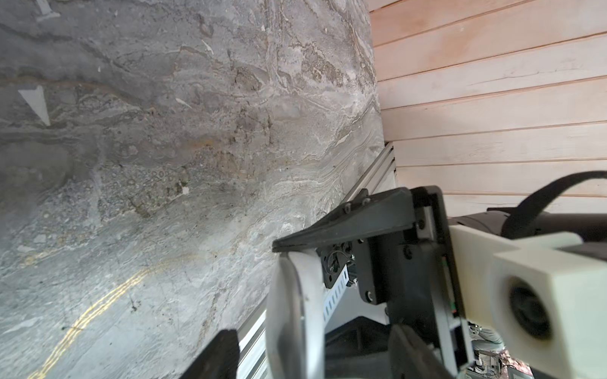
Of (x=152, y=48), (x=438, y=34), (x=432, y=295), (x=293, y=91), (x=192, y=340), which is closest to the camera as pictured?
(x=432, y=295)

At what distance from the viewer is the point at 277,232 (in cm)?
30.4

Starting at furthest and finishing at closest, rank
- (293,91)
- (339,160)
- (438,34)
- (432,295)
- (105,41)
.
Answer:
(438,34) → (339,160) → (293,91) → (105,41) → (432,295)

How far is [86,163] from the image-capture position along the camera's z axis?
0.531 feet

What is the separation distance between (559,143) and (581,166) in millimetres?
62

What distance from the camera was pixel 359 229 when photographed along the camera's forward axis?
138mm

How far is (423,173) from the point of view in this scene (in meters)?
0.632

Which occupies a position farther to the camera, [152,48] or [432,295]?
[152,48]

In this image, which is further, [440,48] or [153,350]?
[440,48]

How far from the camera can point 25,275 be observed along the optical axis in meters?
0.142

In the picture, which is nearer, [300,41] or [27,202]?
[27,202]

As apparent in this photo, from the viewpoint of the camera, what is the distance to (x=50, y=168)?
0.149 meters

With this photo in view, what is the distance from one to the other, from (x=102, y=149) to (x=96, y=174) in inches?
0.59

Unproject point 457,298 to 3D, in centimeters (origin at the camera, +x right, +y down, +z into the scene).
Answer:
(8.8, 5.8, 14.1)

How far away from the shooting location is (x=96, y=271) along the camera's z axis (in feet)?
0.548

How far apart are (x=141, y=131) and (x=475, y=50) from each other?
0.567 m

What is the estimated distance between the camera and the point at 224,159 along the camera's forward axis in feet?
0.792

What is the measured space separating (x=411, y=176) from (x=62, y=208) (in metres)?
0.653

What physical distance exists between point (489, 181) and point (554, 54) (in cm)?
24.9

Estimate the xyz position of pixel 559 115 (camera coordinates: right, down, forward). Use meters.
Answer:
(0.479, -0.130, 0.456)

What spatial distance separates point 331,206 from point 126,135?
28.3 cm

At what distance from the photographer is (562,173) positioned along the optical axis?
49.5 centimetres

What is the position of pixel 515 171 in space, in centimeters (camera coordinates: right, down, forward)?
(46.2, -3.7, 53.3)
